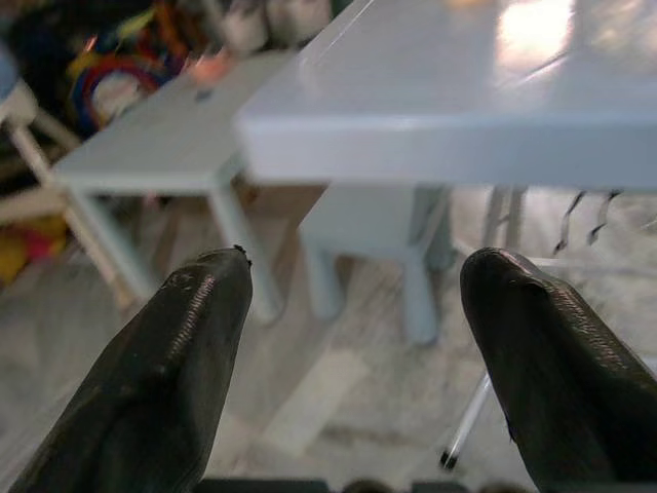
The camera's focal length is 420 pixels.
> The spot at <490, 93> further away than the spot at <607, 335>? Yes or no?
Yes
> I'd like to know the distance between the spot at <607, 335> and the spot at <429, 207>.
About 80.4 centimeters
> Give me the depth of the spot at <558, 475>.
About 6.7 centimeters
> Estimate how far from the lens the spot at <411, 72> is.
About 28.5 centimeters
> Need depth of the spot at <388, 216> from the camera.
About 88.4 centimeters
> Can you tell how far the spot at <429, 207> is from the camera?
About 85.0 centimeters
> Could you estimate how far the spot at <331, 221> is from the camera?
About 90.6 centimeters
